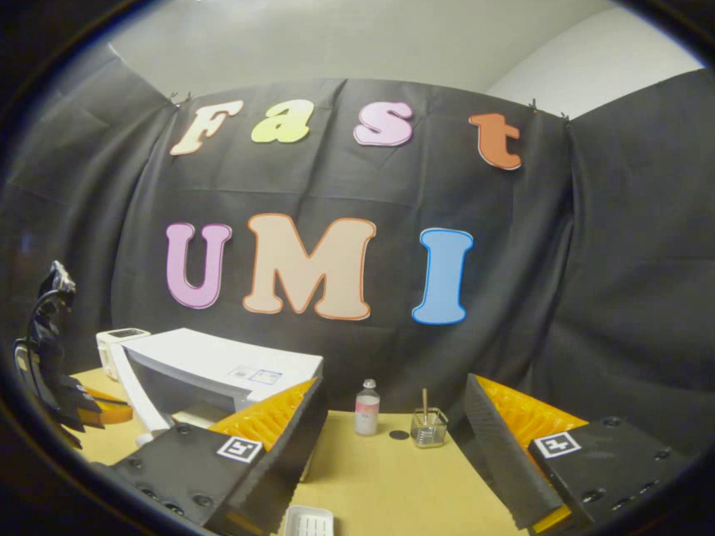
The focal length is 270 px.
Q: From the camera, how far is point (435,372)?
(1) 29.5 in
(2) 14.3 in
(3) 20.5 in
A: 1
Q: Point (405,73) nearer to the lens than point (553,186)?
(1) Yes
(2) No
A: 2
Q: Guess how far point (529,257) is from the lens.
(1) 17.8 in
(2) 28.5 in
A: 2
